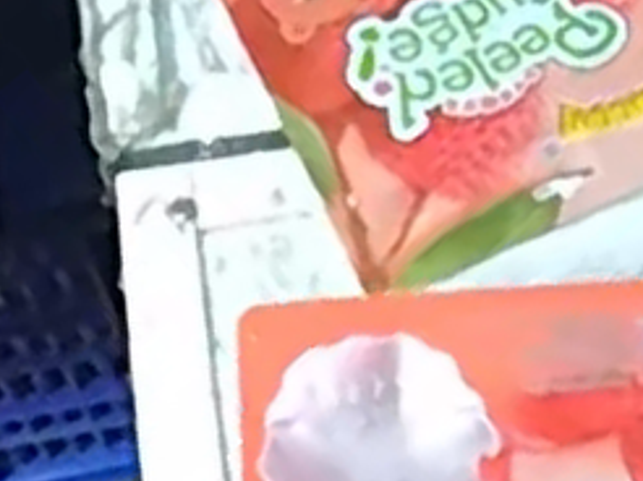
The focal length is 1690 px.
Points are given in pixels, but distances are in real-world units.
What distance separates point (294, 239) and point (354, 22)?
88mm

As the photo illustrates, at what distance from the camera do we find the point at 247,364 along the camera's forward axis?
549 mm

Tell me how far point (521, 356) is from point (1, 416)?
598 mm

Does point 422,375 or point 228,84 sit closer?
point 422,375

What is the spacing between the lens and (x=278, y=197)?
1.900 feet

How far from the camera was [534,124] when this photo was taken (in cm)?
58.2

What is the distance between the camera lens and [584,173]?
1.891 feet

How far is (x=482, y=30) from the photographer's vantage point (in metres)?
0.599

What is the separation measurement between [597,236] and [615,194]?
1.7cm

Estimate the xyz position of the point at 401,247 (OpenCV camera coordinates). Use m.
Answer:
(0.027, 0.002, 0.568)

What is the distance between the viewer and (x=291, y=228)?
1.882 feet

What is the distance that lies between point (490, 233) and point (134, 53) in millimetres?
142

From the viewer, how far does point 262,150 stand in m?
0.588

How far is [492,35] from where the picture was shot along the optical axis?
1.963 ft

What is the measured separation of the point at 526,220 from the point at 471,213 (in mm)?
19

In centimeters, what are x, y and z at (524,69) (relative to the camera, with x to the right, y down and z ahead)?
(7.1, -6.0, 58.9)

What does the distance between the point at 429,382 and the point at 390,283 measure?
0.040 m

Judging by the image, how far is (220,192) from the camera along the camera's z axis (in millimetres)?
581

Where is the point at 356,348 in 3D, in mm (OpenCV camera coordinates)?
(11, 34, 543)
